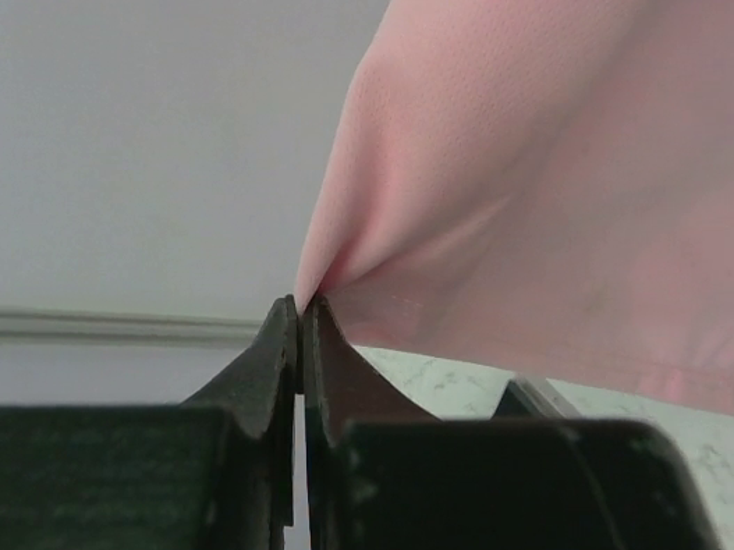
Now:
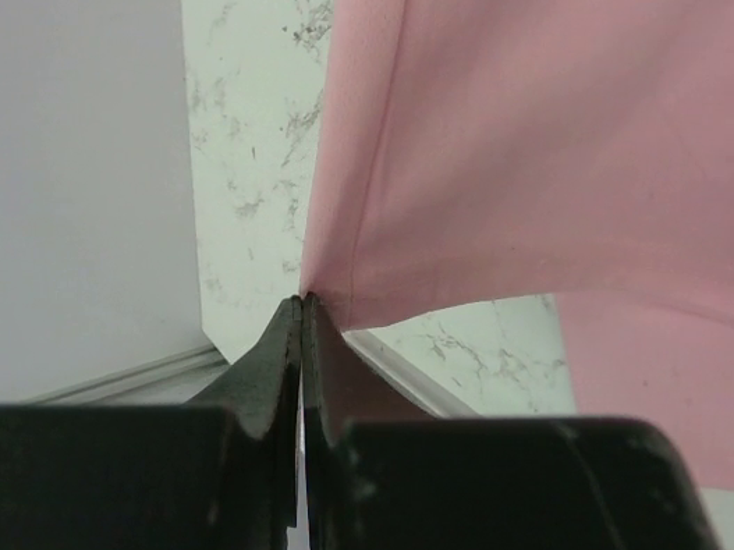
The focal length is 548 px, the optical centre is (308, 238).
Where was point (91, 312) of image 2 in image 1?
[235, 257]
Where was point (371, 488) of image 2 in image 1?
on the gripper
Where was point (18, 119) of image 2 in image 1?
[269, 74]
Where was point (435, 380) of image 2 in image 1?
hidden
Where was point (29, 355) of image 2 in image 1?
[173, 276]
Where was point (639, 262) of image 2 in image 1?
out of view
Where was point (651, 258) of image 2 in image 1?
out of view
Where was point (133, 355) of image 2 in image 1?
[246, 306]
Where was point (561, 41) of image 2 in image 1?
out of view
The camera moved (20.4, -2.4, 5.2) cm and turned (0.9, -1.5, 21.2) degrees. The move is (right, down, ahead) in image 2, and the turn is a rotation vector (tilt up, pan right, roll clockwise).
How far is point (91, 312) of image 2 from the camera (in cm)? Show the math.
Match in image 1: (235, 257)
Lens distortion: small
Without the rotation = (235, 257) rotated by (-0.9, 1.5, -21.2) degrees = (263, 288)
Disparity in x = 263 - 91 = 172 px
Pixels from centre = 263 - 308 = -45 px
Depth = (focal length * move right - pixels from centre * move ahead) / disparity = (548 * 20.4 - (-45) * 5.2) / 172 = (11179.2 - (-234)) / 172 = 11413.2 / 172 = 66.4 cm
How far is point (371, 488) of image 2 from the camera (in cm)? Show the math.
Match in image 1: it moves with the camera, so can't triangulate
Estimated depth: about 3.2 cm
